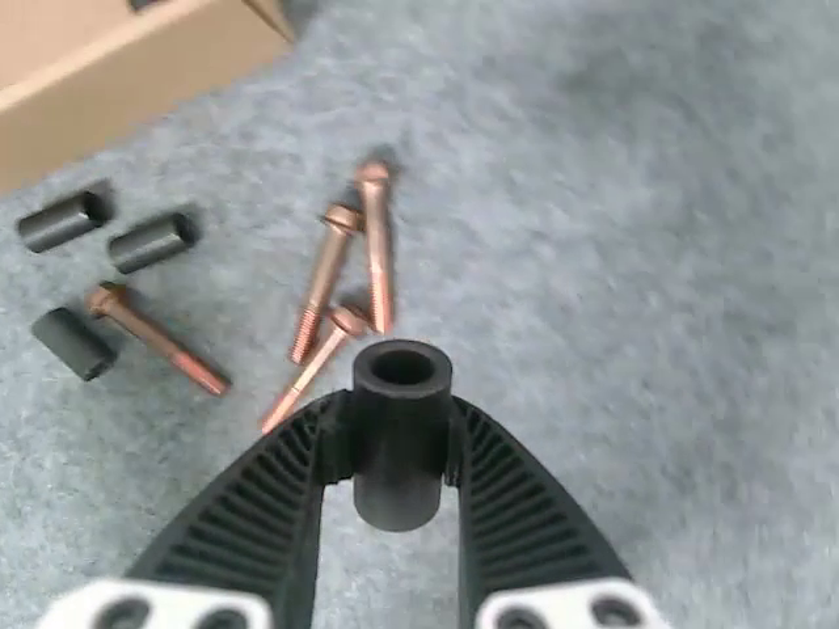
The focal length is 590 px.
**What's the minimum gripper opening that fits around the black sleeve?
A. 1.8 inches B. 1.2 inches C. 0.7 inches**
C.

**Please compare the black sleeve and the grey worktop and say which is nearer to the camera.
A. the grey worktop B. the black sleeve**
B.

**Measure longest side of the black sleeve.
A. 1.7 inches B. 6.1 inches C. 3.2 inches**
A.

